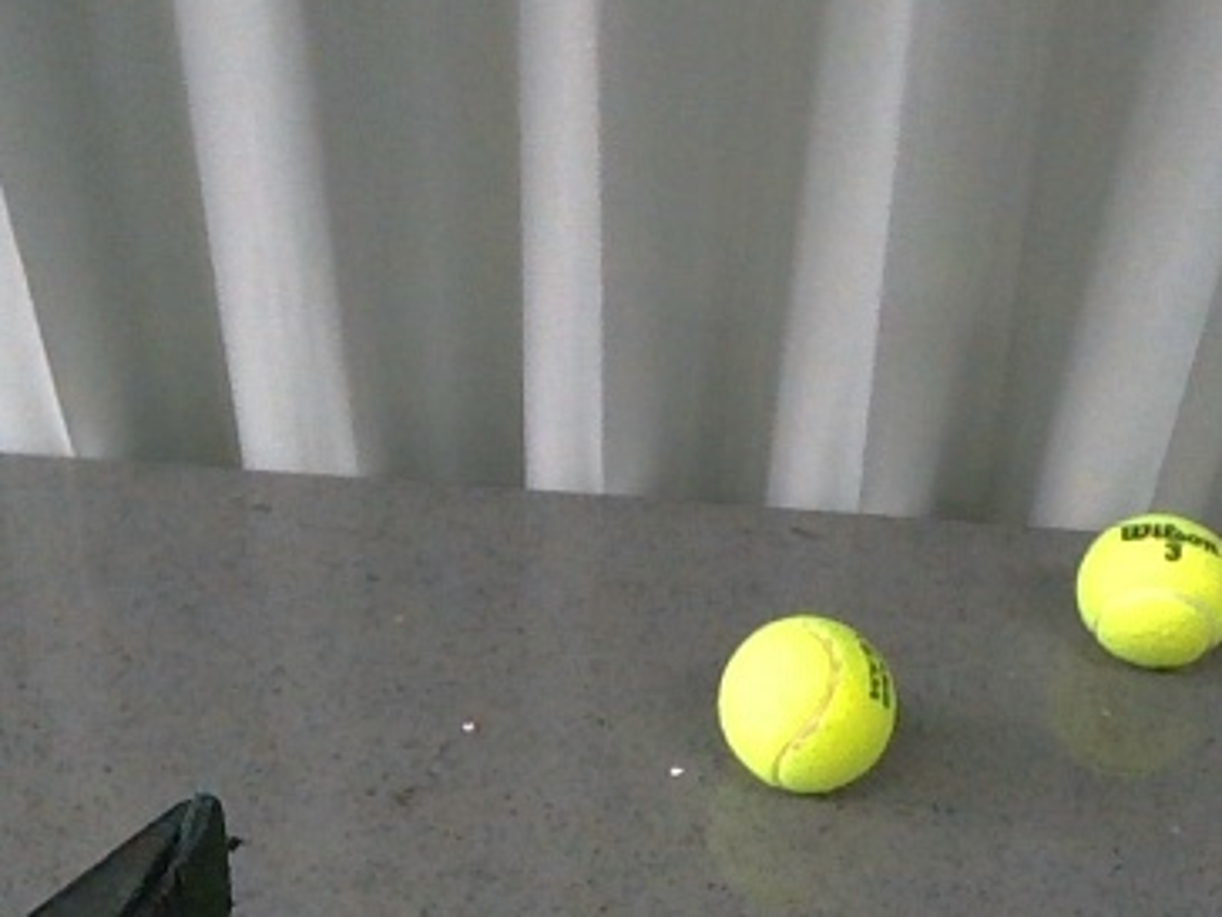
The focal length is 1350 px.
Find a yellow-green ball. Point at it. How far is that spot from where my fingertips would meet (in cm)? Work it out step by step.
Where the fingertips would meet: at (760, 856), depth ≈ 10.2 cm
Yellow-green ball: at (1156, 579), depth ≈ 58.2 cm
Ahead = object depth − fingertip depth = 58.2 − 10.2 = 48.0 cm
Right of the fingertips ≈ 21.4 cm
Down from the fingertips ≈ -1.9 cm
Distance = √(ahead² + right² + down²) = √(48.0² + 21.4² + (-1.9)²) = 52.6 cm
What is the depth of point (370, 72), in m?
0.623
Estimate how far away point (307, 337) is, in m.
0.683
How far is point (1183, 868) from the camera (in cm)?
49.6
